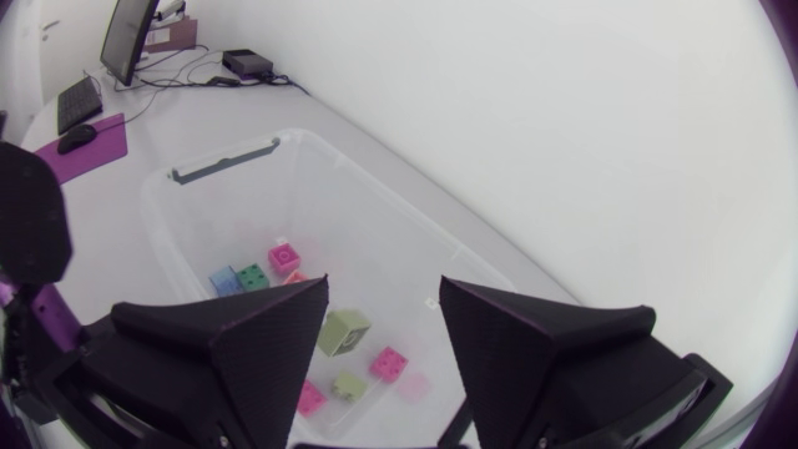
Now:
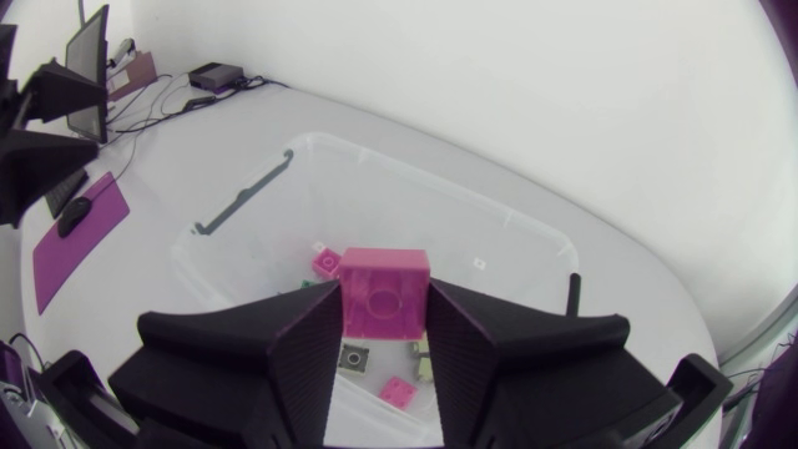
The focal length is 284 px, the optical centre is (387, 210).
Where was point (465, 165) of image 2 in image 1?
[448, 210]
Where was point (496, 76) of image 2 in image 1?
[499, 131]
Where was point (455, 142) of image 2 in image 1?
[445, 187]
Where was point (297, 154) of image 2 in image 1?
[283, 143]
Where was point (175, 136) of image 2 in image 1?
[191, 104]
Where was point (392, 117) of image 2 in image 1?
[393, 148]
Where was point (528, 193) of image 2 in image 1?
[502, 252]
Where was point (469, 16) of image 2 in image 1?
[488, 68]
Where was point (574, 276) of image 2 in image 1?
hidden
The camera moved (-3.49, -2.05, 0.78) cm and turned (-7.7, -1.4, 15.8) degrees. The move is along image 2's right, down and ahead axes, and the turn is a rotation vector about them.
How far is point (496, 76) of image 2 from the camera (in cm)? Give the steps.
In image 1: (499, 131)
Lens distortion: too large to triangulate
Depth by eye ≈ 46.9 cm
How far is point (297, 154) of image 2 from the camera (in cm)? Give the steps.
In image 1: (283, 143)
Lens distortion: too large to triangulate
Depth by eye ≈ 26.5 cm
